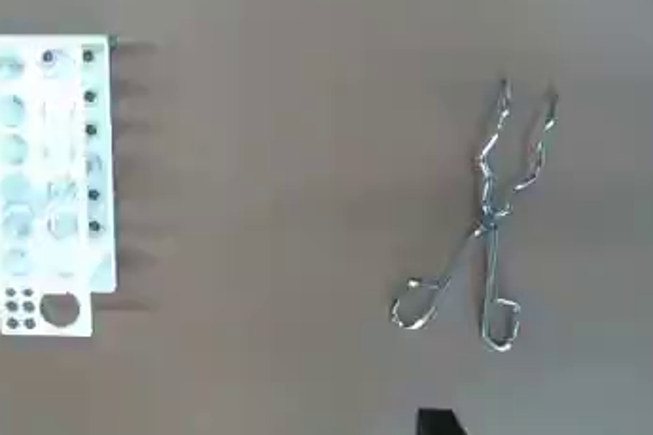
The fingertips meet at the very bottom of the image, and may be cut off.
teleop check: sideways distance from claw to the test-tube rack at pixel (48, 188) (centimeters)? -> Left 14.0 cm.
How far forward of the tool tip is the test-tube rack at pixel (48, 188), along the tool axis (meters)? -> 0.377 m.
